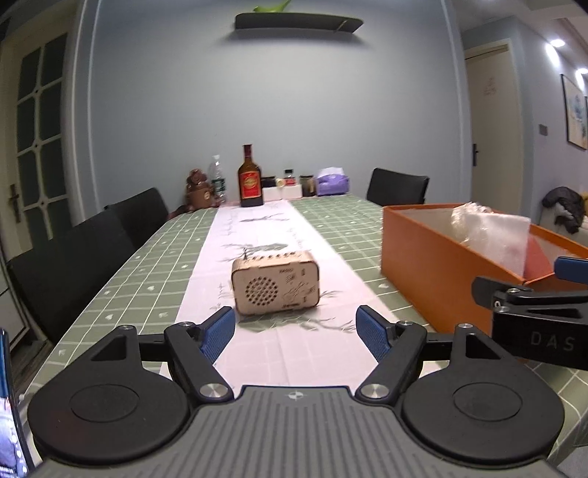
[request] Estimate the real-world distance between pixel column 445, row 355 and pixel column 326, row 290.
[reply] 33.6 cm
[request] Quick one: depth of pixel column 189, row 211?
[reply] 107.9 cm
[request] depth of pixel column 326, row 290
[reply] 42.3 cm
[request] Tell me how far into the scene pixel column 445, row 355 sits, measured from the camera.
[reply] 8.8 cm
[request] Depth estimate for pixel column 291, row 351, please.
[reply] 29.2 cm
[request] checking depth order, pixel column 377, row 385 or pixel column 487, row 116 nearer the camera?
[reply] Pixel column 377, row 385
